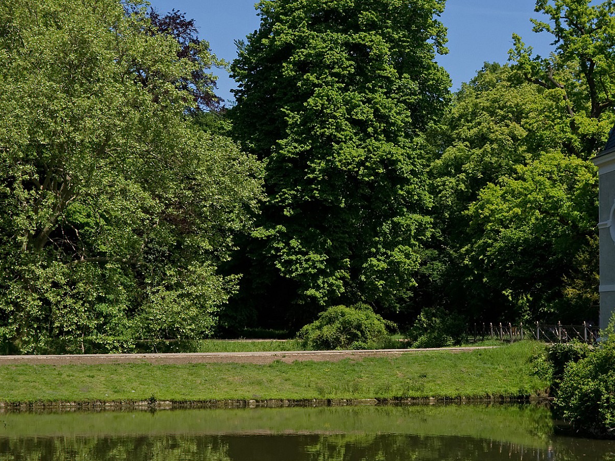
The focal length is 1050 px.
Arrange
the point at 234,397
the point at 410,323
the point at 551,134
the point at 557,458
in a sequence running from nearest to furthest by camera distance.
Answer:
the point at 557,458 < the point at 234,397 < the point at 551,134 < the point at 410,323

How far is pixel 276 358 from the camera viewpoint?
28.2 meters

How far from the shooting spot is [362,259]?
36420mm

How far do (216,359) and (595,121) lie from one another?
576 inches

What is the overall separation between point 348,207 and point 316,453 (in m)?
19.3

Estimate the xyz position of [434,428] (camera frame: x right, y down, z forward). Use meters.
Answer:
(2.56, 3.99, 20.96)

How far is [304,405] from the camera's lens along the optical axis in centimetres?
2644

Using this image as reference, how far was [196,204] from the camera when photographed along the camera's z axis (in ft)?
105

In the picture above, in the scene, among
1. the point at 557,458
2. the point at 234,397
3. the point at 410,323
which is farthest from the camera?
the point at 410,323

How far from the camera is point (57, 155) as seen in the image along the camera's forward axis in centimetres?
2981

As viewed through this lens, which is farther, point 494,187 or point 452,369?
point 494,187

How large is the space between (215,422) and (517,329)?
16282mm

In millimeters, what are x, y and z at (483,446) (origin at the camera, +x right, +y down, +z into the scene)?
(3080, 3785, 18167)

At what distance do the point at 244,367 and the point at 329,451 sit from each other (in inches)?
406

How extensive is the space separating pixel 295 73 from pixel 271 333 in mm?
9840

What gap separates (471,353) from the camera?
95.8ft

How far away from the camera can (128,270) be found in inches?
1220

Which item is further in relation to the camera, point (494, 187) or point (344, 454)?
point (494, 187)

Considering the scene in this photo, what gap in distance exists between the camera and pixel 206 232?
32583 millimetres

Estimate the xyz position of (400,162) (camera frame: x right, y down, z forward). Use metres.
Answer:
(3.20, -2.34, 36.09)

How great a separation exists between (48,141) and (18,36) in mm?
4834

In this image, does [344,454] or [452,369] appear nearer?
[344,454]

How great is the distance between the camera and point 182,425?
2182cm
